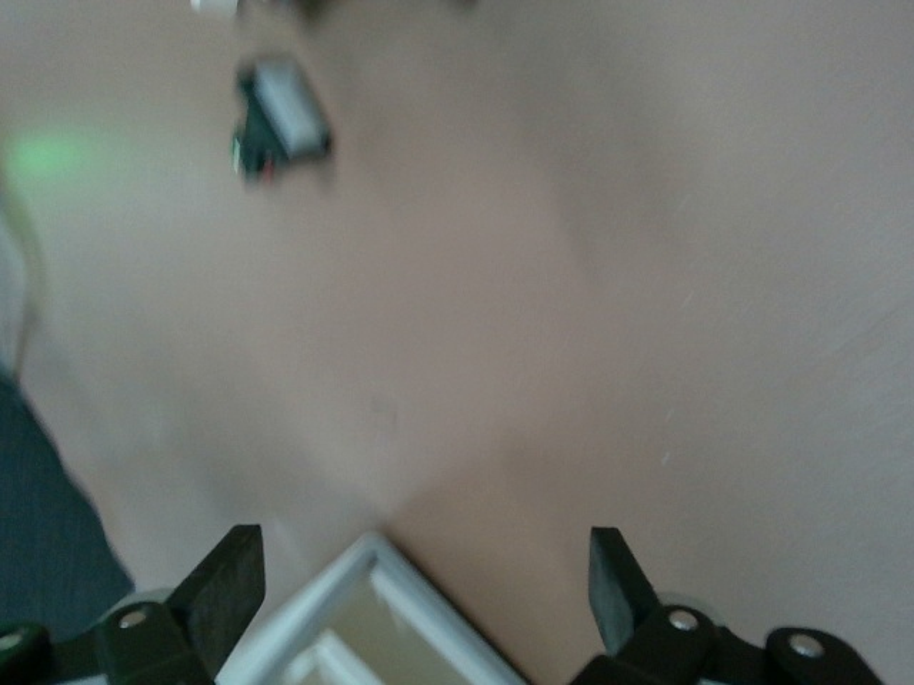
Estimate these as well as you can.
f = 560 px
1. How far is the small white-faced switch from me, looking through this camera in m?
Roughly 0.278 m.
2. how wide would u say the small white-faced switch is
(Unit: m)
Approximately 0.047 m.
